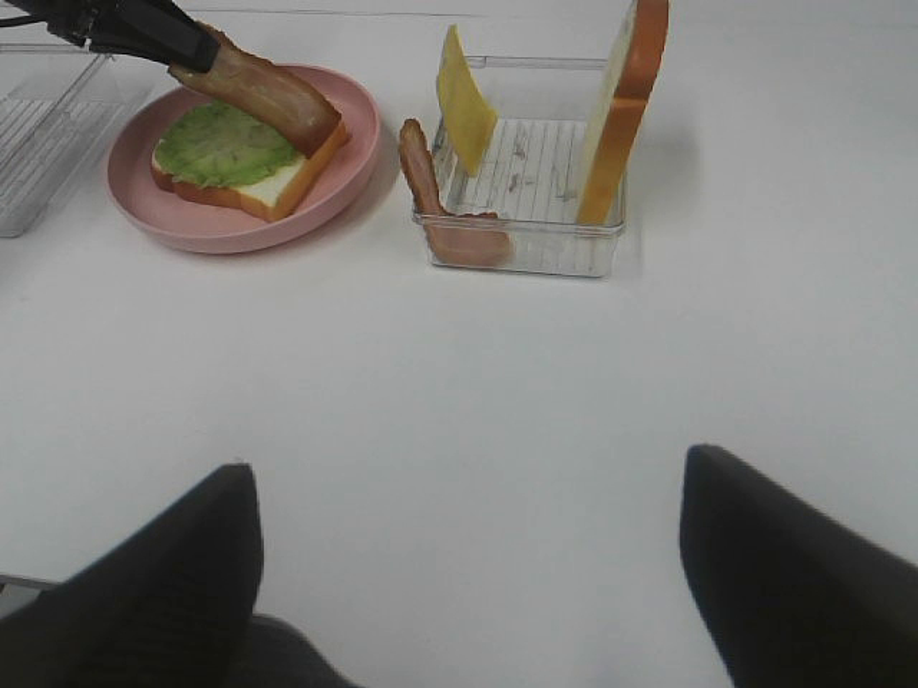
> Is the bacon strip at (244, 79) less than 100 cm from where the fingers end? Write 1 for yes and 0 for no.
1
